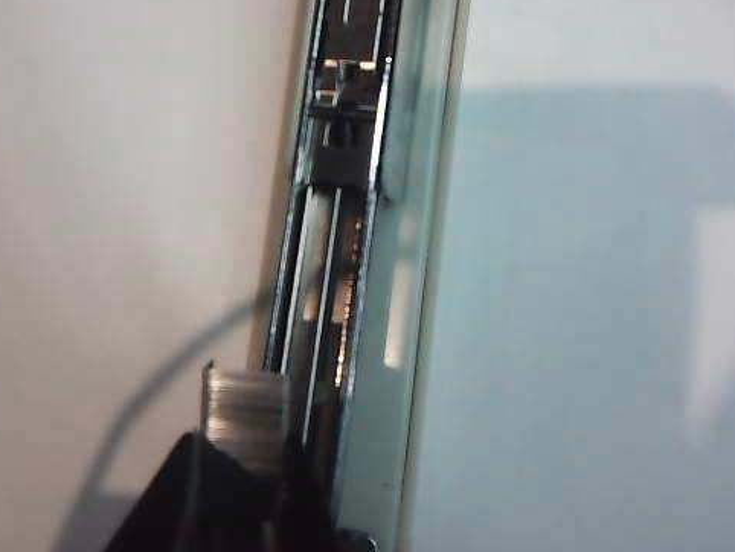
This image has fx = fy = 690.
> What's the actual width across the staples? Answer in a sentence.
The staples is roughly 1.2 cm across.
